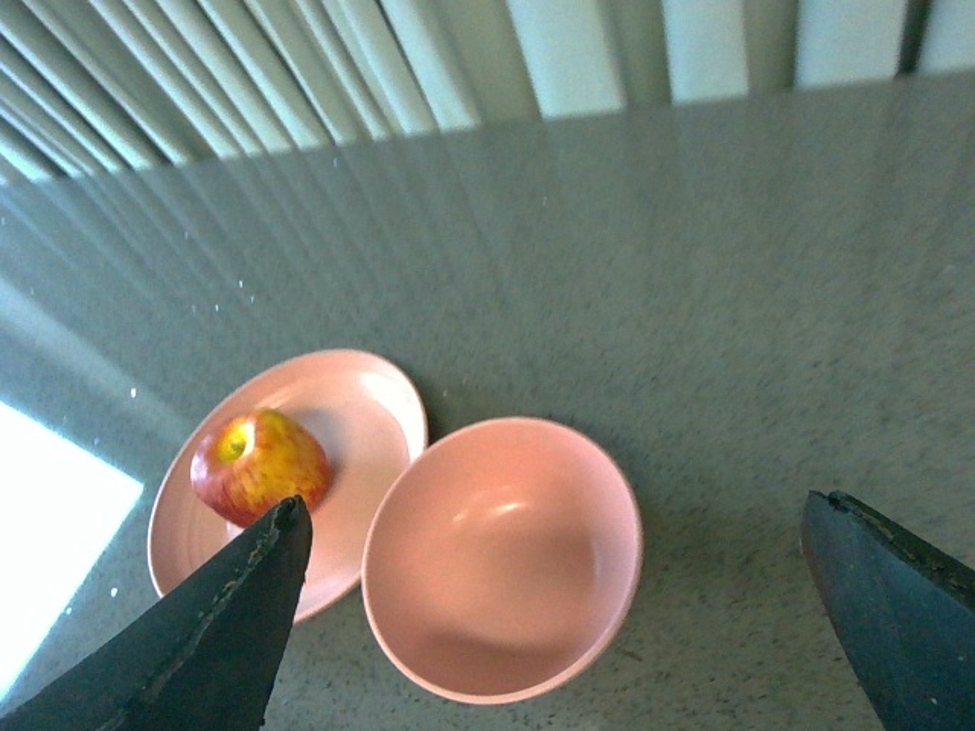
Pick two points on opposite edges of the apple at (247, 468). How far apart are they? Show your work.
Physical span ≈ 8.0 cm
Endpoints: (193, 483), (322, 449)
Span in the image = √((322 − 193)² + (483 − 449)²) = 133 px
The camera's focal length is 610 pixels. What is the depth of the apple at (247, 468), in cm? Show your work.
Depth = focal length × physical span / span in the image = 610 × 8.0 / 133 = 36.7 cm
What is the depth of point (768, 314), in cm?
37.9
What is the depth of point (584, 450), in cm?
30.3
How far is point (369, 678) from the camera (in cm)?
32.1
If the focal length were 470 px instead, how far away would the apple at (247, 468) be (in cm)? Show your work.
Depth = focal length × physical span / span in the image = 470 × 8.0 / 133 = 28.3 cm
